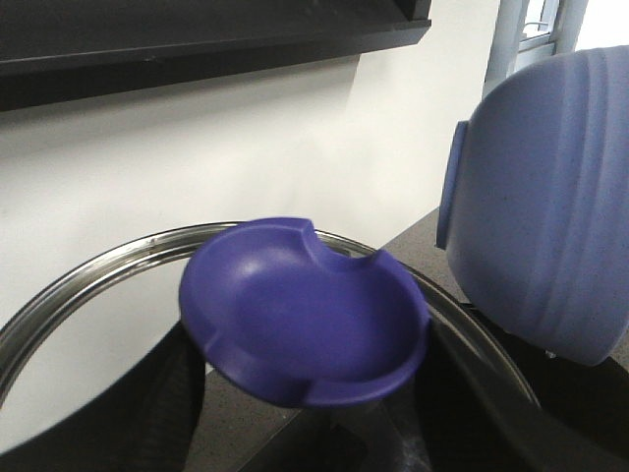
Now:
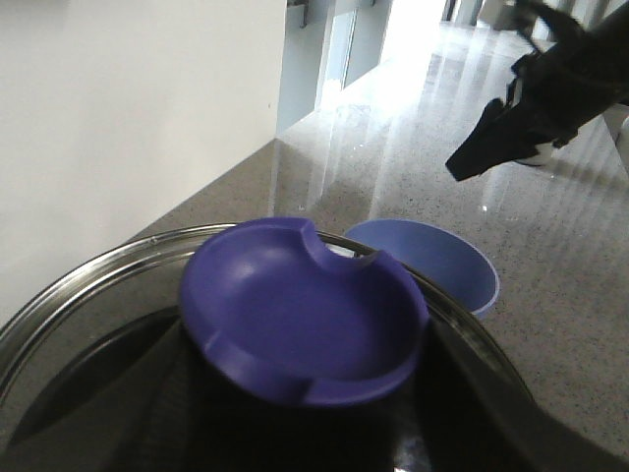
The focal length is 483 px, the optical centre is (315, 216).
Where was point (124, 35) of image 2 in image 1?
[375, 117]
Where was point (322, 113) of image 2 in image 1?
hidden
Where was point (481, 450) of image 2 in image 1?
on the gripper
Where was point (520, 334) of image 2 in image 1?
out of view
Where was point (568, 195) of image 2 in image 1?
out of view
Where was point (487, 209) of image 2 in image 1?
out of view
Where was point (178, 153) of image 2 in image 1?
[394, 202]
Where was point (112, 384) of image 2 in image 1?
on the gripper
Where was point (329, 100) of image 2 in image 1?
hidden
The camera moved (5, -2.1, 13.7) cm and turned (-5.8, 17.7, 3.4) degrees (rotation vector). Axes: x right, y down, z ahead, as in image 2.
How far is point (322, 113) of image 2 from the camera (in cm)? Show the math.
Same point in image 1: hidden, so can't triangulate
Depth: about 93.8 cm
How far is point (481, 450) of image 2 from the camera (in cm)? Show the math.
Same point in image 1: it moves with the camera, so can't triangulate
Depth: about 8.3 cm
